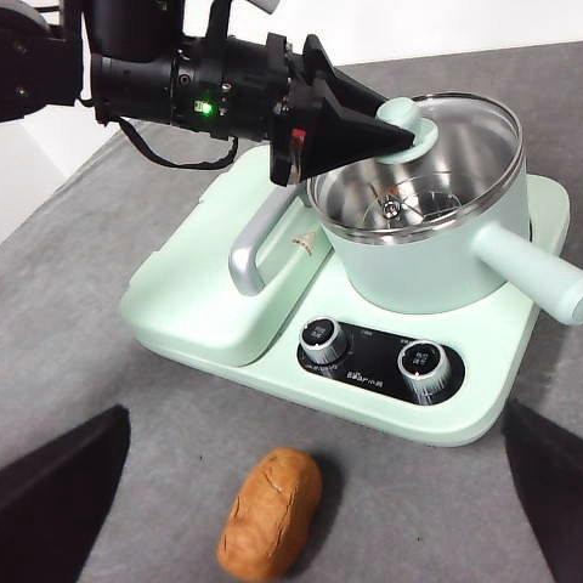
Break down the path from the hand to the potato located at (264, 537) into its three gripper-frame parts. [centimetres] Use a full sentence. Along the gripper's own axes, the potato located at (264, 537) is offset from the fingertips by 3.5 centimetres to the left, 21.0 centimetres down and 17.4 centimetres forward.
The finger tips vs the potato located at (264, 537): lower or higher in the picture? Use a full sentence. In the picture, the finger tips appear higher than the potato located at (264, 537).
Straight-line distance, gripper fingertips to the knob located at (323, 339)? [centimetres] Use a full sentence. The straight-line distance between the gripper tips and the knob located at (323, 339) is 28.9 centimetres.
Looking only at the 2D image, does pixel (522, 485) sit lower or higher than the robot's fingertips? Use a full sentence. Pixel (522, 485) is lower in the 2D image.
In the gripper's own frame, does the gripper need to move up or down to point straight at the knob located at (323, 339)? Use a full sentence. To aim directly at the knob located at (323, 339), the end effector must shift, in its own frame, down.
